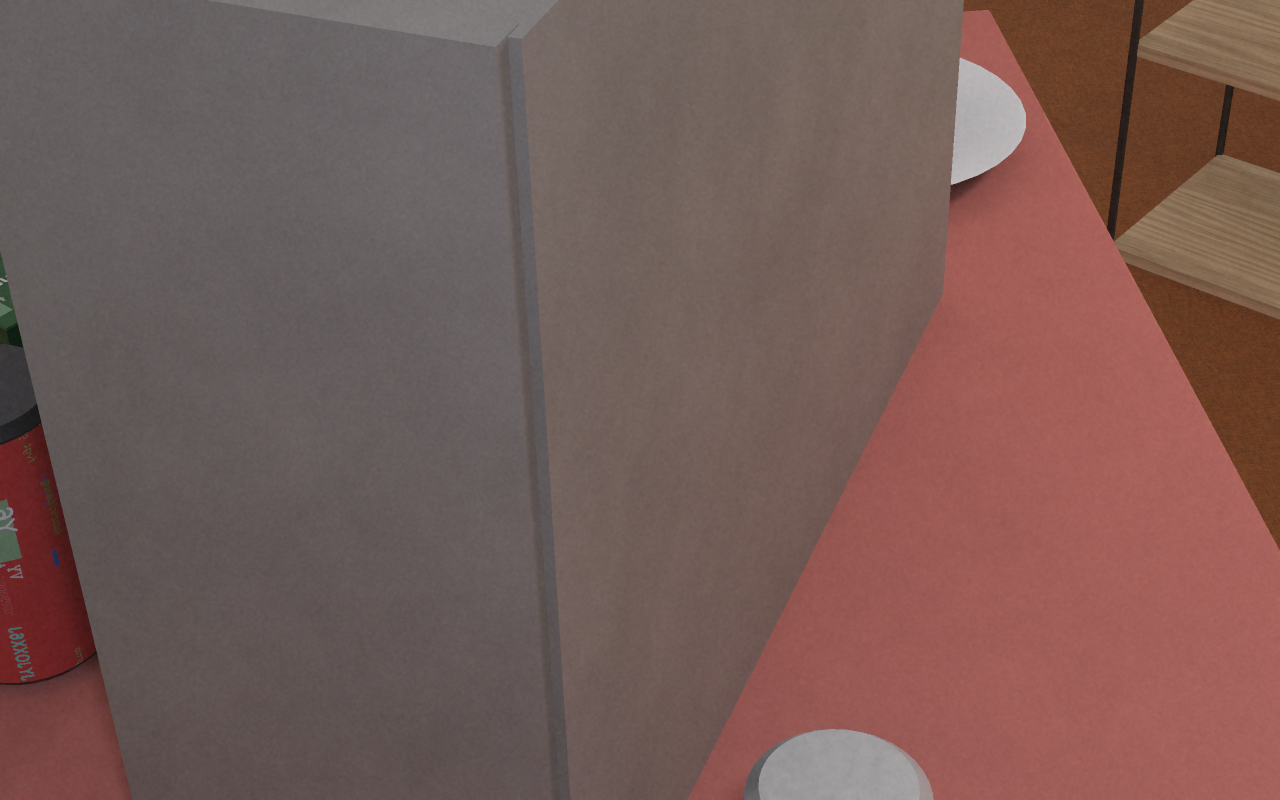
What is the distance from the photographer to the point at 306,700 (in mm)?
649

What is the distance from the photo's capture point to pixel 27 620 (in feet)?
2.64

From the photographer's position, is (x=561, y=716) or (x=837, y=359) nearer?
(x=561, y=716)

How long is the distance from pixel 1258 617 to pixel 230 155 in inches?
19.16

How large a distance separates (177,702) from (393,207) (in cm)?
22.6

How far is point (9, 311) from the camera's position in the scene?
0.99m

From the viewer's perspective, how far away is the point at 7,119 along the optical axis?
55.7 centimetres

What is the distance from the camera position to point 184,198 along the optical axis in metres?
0.55

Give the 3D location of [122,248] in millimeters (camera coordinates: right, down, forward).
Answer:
(-139, -41, 568)

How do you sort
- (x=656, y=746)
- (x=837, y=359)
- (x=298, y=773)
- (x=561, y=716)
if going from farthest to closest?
(x=837, y=359) → (x=656, y=746) → (x=298, y=773) → (x=561, y=716)

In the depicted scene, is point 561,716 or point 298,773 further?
point 298,773

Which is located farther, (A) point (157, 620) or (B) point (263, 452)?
(A) point (157, 620)

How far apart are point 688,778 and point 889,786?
0.18 meters

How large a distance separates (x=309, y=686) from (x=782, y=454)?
0.23 m

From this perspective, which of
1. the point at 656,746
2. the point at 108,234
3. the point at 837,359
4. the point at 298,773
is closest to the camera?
the point at 108,234

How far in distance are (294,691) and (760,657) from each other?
236mm

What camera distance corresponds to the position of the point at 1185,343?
2486 mm

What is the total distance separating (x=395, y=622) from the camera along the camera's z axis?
0.61 meters

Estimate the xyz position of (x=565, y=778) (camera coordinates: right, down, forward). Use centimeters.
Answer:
(-2.2, 11.3, 63.5)

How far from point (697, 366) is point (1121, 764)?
0.24m

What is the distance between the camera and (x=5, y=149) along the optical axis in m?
0.56

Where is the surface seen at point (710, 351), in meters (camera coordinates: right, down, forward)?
(0.023, -0.016, 0.682)

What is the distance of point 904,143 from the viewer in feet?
2.91
